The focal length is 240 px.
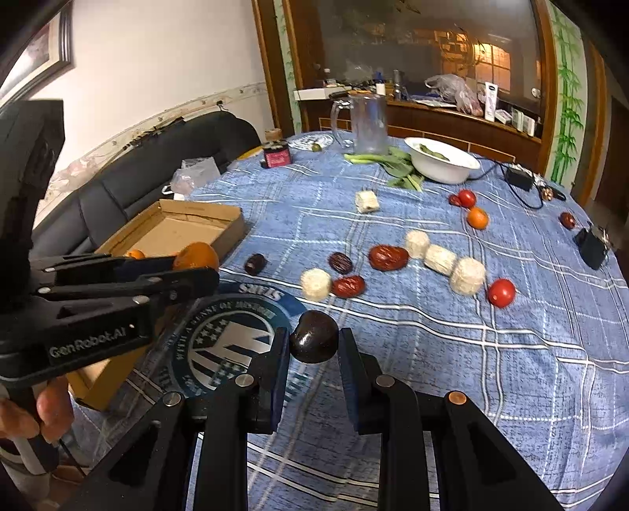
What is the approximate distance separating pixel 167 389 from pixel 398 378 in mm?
198

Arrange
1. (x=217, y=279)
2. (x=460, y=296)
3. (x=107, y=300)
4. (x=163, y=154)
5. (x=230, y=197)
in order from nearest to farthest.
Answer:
(x=107, y=300) → (x=217, y=279) → (x=460, y=296) → (x=230, y=197) → (x=163, y=154)

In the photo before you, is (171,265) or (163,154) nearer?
(171,265)

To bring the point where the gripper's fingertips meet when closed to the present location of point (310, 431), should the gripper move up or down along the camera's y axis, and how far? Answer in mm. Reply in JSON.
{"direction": "down", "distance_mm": 78}

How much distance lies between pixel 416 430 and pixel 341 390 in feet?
0.40

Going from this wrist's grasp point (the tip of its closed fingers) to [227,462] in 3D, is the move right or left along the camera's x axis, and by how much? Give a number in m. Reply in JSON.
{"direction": "left", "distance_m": 0.022}

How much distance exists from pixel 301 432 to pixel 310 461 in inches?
0.94

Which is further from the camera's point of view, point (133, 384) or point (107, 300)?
point (133, 384)

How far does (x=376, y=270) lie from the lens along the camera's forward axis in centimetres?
24.6

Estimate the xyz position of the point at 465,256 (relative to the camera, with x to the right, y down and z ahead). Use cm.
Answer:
(18.5, -1.8, 24.6)

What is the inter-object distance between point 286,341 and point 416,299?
0.501ft

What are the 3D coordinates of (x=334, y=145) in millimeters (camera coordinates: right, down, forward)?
(64, -328, 569)

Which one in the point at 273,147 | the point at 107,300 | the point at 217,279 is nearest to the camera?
the point at 107,300

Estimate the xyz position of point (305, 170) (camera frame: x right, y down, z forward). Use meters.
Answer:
(-0.010, -0.201, 0.454)

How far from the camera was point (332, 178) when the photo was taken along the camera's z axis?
0.42 m

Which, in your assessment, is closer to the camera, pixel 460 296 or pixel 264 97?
pixel 460 296

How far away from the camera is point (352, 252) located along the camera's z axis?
0.27m

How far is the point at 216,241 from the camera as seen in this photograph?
0.27m

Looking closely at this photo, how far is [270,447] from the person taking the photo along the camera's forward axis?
0.454 ft

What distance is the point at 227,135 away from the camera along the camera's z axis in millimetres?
1135

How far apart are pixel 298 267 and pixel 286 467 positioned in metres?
0.20

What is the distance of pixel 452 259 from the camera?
0.711 feet

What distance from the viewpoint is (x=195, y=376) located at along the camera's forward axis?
7.20 inches

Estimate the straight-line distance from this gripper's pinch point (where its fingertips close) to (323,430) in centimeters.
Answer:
7.8

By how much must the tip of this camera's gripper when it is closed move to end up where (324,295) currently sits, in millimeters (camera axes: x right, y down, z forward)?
(12, -13, 99)

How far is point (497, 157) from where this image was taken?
25.54 inches

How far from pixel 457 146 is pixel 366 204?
0.77 metres
